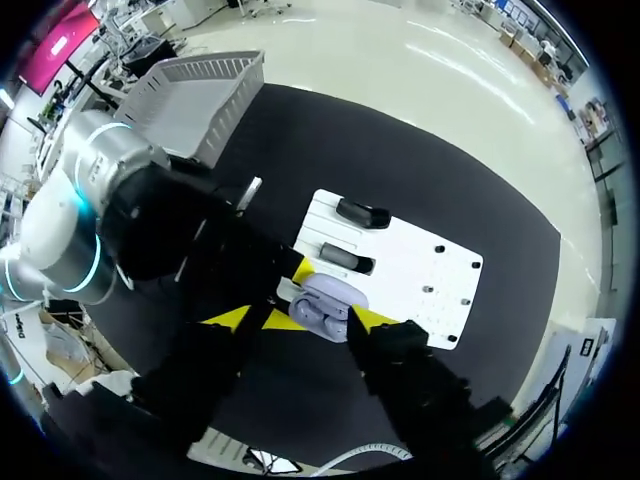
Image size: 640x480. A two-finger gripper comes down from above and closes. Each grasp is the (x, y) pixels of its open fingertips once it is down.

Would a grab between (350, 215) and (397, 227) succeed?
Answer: No

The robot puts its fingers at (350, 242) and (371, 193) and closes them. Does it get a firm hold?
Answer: Yes

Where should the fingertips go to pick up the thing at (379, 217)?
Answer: [[355, 234], [365, 200]]

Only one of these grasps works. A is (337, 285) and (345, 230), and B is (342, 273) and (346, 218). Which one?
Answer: A

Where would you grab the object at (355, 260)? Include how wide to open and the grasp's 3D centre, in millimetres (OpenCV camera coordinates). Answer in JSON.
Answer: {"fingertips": [[339, 275], [350, 244]], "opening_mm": 42, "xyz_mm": [47, 33, 265]}

